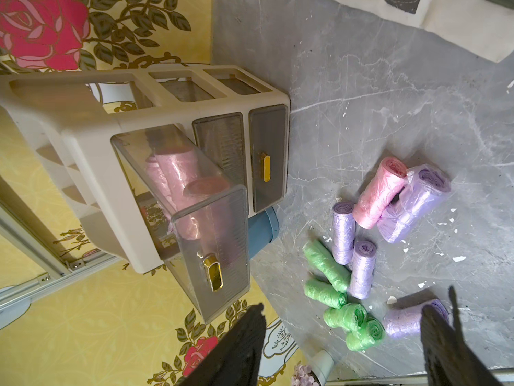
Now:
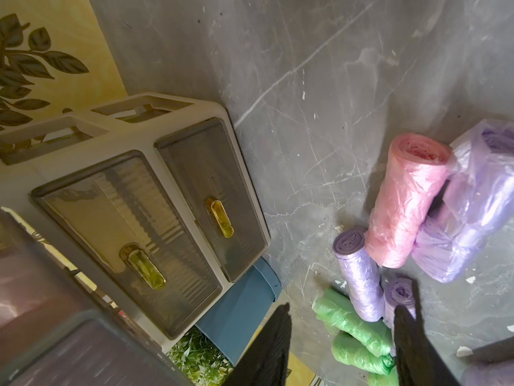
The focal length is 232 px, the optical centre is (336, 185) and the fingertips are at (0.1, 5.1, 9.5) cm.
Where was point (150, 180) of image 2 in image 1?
[240, 131]
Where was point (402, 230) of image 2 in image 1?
[375, 206]
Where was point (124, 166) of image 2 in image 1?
[232, 119]
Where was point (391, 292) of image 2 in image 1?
[359, 246]
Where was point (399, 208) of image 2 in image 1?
[377, 193]
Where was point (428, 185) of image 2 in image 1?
[393, 185]
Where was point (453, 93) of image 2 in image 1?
[418, 146]
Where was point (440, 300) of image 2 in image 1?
[386, 261]
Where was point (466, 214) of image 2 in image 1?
[406, 204]
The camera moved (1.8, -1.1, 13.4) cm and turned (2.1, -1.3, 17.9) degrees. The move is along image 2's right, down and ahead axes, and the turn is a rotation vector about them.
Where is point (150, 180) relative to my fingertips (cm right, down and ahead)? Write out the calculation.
Same point in image 1: (240, 131)
Lens distortion: small
With the camera's turn undone = (240, 131) rotated by (-2.1, 1.3, -17.9) degrees = (236, 171)
Shift in x = 236 - 150 = 86 px
Pixels from centre = 236 - 336 = -100 px
Depth = (focal length * move right - pixels from centre * move ahead) / shift = (232 * 1.8 - (-100) * 13.4) / 86 = (417.6 - (-1340)) / 86 = 1757.6 / 86 = 20.4 cm
Right of the camera = (x - centre x) * depth / focal length = (150 - 336) * 20.4 / 232 = -16.4 cm
Down from the camera = (y - centre y) * depth / focal length = (180 - 185) * 20.4 / 232 = -0.4 cm
From the fingertips = (right, down, depth) - fingertips = (-16.4, -0.4, 20.4) - (0.1, 5.1, 9.5) = (-16.5, -5.5, 10.9) cm
Is that point where the fingertips would close? no
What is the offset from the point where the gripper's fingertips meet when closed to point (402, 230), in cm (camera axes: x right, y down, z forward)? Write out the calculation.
Same point in image 1: (375, 206)
Lens distortion: small
With the camera's turn undone = (375, 206) rotated by (-2.1, 1.3, -17.9) degrees = (386, 201)
Shift in y = 201 - 230 = -29 px
Pixels from centre = 201 - 185 = 16 px
Depth = (focal length * move down - pixels from centre * move ahead) / shift = (232 * (-1.1) - 16 * 13.4) / (-29) = (-255.2 - 214.4) / (-29) = -469.6 / (-29) = 16.2 cm
Right of the camera = (x - centre x) * depth / focal length = (402 - 336) * 16.2 / 232 = 4.6 cm
Down from the camera = (y - centre y) * depth / focal length = (230 - 185) * 16.2 / 232 = 3.1 cm
From the fingertips = (right, down, depth) - fingertips = (4.6, 3.1, 16.2) - (0.1, 5.1, 9.5) = (4.5, -2.0, 6.7) cm
Is that point where the fingertips would close? no
